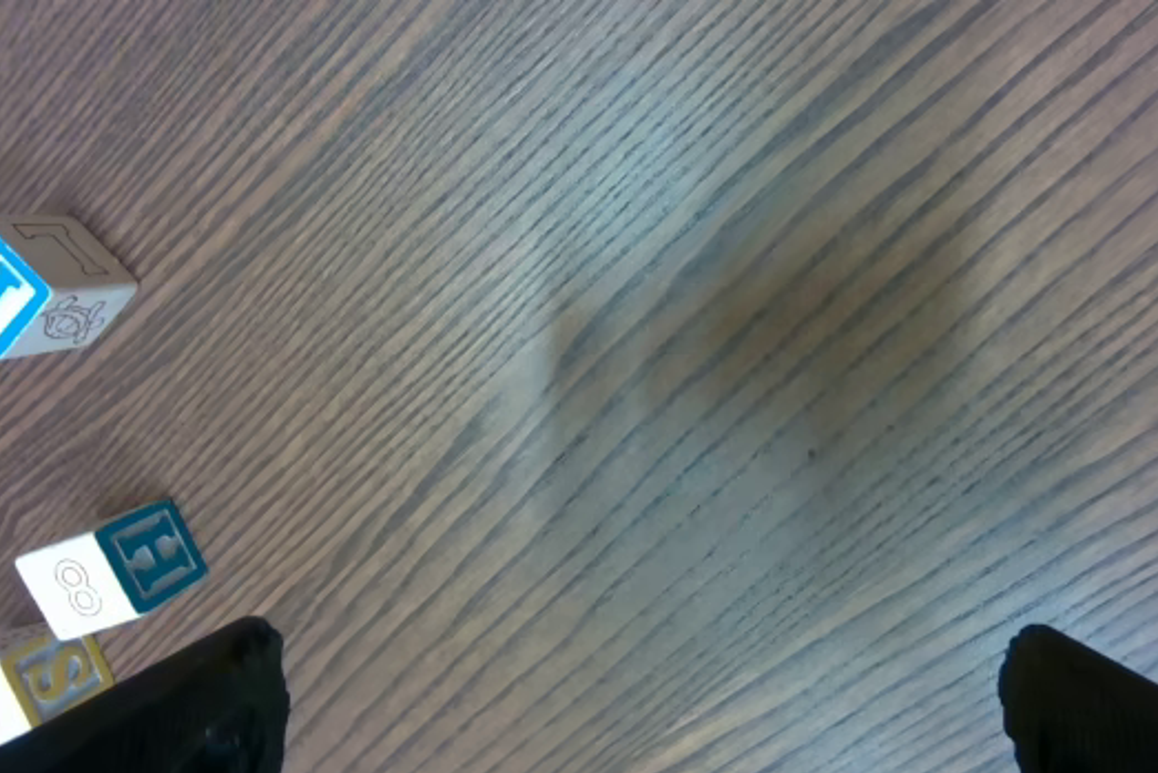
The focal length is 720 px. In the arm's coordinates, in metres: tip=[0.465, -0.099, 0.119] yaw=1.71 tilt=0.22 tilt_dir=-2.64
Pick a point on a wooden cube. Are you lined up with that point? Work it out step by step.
Wooden cube: pixel (29, 674)
Where the gripper would land: (695, 421)
Offset right in the image ≈ -0.221 m
Offset up in the image ≈ -0.090 m
Image right, in the arm's axes = (cos(yaw), sin(yaw)) = (cos(1.71), sin(1.71)) = (-0.139, 0.990)
Image up, in the arm's axes = (-sin(yaw), cos(yaw)) = (-0.990, -0.139)
Move = offset right · image right + offset up · image up = -0.221 · (-0.139, 0.990) + (-0.090) · (-0.990, -0.139) = (0.120, -0.206) m
Goal = tip + move = (0.465, -0.099) + (0.120, -0.206) = (0.585, -0.305) m
Length of the move = √(0.120² + (-0.206)²) = 0.238 m
Lined up (within 0.02 m)? 0.238 ≥ 0.02, so no
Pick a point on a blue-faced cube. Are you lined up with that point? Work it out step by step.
Blue-faced cube: pixel (43, 284)
Where the gripper would land: (695, 421)
Offset right in the image ≈ -0.185 m
Offset up in the image ≈ 0.040 m
Image right, in the arm's axes = (cos(yaw), sin(yaw)) = (cos(1.71), sin(1.71)) = (-0.139, 0.990)
Image up, in the arm's axes = (-sin(yaw), cos(yaw)) = (-0.990, -0.139)
Move = offset right · image right + offset up · image up = -0.185 · (-0.139, 0.990) + 0.040 · (-0.990, -0.139) = (-0.014, -0.189) m
Goal = tip + move = (0.465, -0.099) + (-0.014, -0.189) = (0.451, -0.288) m
Length of the move = √((-0.014)² + (-0.189)²) = 0.190 m
Lined up (within 0.02 m)? 0.190 ≥ 0.02, so no
